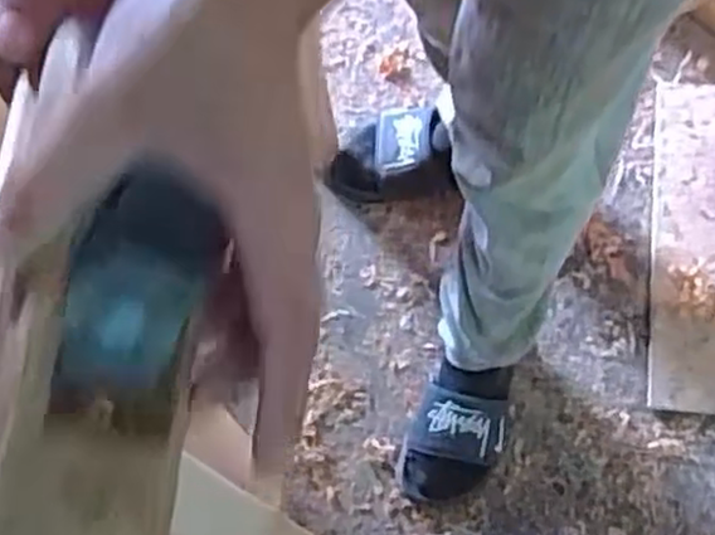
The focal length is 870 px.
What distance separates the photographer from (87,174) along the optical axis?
0.822 feet

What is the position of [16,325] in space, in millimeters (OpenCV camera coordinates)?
(-95, 17, 250)

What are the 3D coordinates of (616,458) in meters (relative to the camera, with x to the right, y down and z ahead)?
(0.288, 0.214, 0.933)

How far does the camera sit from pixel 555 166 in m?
0.615

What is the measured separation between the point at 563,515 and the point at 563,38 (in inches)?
23.02

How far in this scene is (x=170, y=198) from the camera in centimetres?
25.3

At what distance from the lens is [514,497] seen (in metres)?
0.920

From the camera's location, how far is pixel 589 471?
930 mm

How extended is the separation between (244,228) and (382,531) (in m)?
0.734

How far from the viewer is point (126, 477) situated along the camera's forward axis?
254 millimetres

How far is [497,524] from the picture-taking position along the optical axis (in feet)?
2.989

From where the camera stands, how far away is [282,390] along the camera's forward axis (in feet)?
0.800

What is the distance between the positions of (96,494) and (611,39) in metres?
0.380

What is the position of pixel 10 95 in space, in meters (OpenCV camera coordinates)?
(-0.124, -0.060, 0.330)

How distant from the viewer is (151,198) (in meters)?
0.252

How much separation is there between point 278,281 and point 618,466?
0.780 meters
